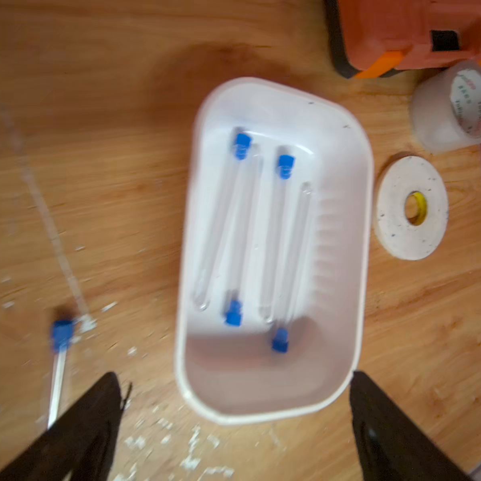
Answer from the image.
1. In centimetres, what are the coordinates of the white tape roll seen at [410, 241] in a camera-aligned frame (x forward, y right, z up) whose origin is the gripper's fingertip point?
(24.3, 21.7, 4.0)
2. Tell me the coordinates of the test tube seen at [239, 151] in the camera's frame of reference, where the axes are x forward, y right, z up, in centimetres.
(26.1, 0.2, 7.4)
